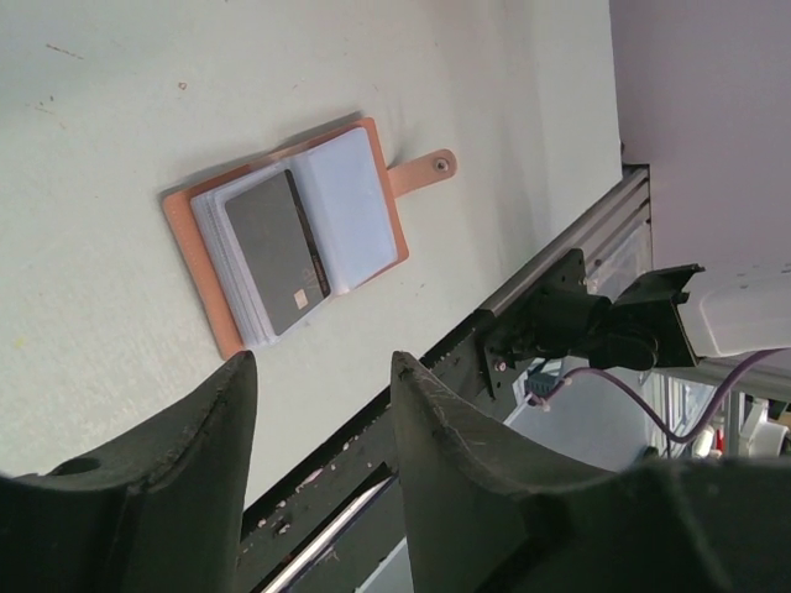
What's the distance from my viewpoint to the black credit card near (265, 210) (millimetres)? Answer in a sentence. The black credit card near (265, 210) has a depth from the camera of 300 millimetres.
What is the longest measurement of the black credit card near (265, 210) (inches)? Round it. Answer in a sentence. Judging from the image, the black credit card near (265, 210) is about 3 inches long.
